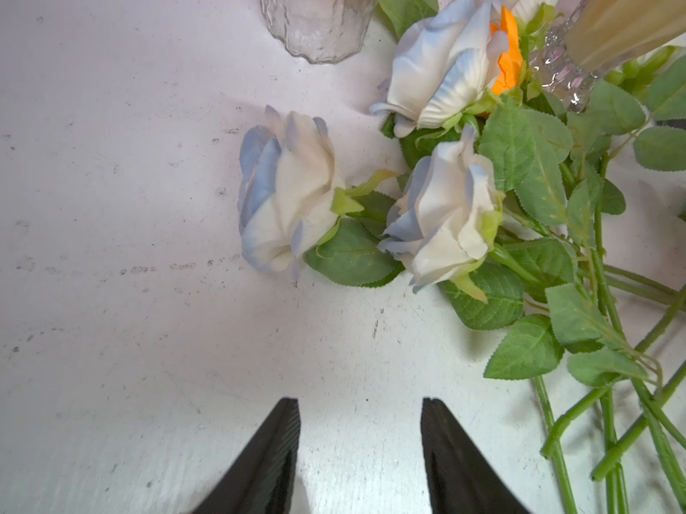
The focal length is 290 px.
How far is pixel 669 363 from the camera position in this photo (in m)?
0.226

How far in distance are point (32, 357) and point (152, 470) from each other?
0.071 metres

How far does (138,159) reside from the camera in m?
0.164

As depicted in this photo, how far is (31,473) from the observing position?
12.8 centimetres

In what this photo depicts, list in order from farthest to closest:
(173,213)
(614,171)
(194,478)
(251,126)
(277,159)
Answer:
(614,171), (251,126), (173,213), (194,478), (277,159)

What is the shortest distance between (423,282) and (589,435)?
0.572 ft

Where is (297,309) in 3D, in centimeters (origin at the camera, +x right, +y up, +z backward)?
(-2.5, -2.8, -16.7)

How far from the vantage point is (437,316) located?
18.7 centimetres

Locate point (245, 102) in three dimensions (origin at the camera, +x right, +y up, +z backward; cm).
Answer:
(-6.1, 9.2, -18.5)

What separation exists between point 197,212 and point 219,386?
8.8 cm

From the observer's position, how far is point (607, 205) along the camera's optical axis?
23.5 centimetres

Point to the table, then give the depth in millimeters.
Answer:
(78,267), 147 millimeters

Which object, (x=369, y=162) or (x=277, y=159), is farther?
(x=369, y=162)

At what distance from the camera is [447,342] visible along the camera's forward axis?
184 mm

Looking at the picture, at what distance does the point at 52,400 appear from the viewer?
13.5 cm

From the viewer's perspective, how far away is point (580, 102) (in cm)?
24.0

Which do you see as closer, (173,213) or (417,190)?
(417,190)

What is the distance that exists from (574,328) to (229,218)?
0.660 feet
